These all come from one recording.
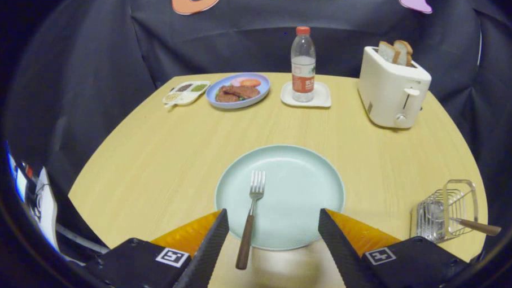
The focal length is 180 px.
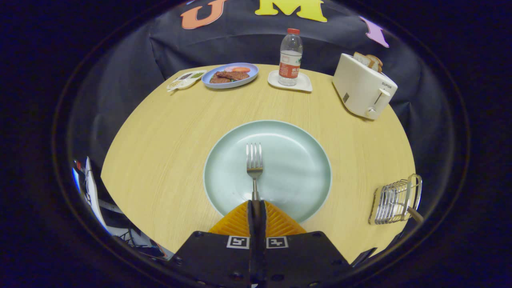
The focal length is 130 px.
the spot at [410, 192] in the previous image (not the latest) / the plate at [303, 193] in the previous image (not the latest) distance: 8 inches
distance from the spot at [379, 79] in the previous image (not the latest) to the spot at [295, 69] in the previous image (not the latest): 8 inches
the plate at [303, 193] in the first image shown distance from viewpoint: 11 inches
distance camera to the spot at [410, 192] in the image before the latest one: 9 inches
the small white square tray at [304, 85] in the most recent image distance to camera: 14 inches
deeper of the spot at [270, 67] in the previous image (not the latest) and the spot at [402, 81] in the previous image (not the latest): the spot at [270, 67] in the previous image (not the latest)
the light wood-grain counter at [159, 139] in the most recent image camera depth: 10 inches
